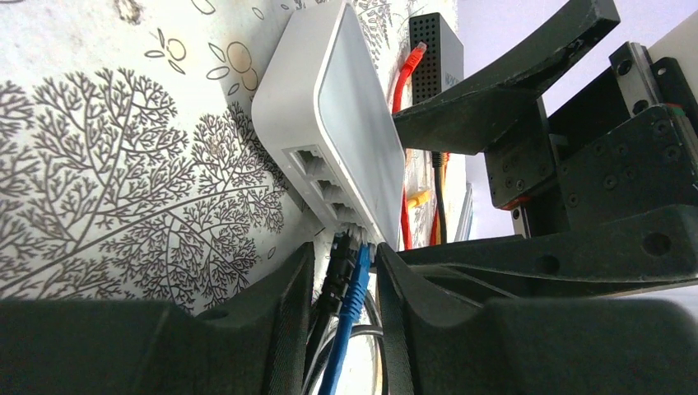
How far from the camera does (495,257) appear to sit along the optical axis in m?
0.142

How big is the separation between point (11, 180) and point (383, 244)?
0.108m

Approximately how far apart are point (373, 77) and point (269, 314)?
119mm

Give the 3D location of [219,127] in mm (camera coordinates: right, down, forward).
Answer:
(-39, -22, 106)

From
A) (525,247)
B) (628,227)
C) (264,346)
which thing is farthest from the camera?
(525,247)

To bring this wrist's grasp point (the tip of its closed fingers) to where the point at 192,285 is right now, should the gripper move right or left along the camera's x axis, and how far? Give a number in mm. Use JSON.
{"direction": "left", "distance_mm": 42}

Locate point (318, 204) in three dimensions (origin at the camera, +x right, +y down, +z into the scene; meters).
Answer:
(-0.013, 0.001, 0.141)

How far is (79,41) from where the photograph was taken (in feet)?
0.232

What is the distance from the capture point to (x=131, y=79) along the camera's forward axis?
8.1 cm

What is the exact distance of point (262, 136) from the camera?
11.1 centimetres

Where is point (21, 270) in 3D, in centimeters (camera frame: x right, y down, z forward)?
(-5.9, 1.2, 6.3)

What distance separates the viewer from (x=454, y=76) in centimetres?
35.3

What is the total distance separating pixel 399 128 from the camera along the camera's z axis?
0.644 ft

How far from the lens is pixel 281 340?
0.078 meters

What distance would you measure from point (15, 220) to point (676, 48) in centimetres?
20.4

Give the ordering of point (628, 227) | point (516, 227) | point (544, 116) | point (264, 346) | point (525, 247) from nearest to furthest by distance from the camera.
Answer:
1. point (264, 346)
2. point (628, 227)
3. point (525, 247)
4. point (544, 116)
5. point (516, 227)

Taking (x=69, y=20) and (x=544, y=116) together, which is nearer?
(x=69, y=20)

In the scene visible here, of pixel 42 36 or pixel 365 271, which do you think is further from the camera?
pixel 365 271

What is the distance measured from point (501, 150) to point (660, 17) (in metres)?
0.537

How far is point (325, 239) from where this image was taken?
6.61 inches

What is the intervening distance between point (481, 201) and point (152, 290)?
767mm

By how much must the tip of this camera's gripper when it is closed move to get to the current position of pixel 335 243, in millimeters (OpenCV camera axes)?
(-4, -1, 0)

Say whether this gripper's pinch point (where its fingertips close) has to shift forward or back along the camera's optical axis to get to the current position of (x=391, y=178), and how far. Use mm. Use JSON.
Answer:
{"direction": "forward", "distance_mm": 29}

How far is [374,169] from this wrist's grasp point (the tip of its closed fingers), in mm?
35

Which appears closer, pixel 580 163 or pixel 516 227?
pixel 580 163

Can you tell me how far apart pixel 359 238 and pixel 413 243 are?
176 mm

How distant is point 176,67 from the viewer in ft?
0.301
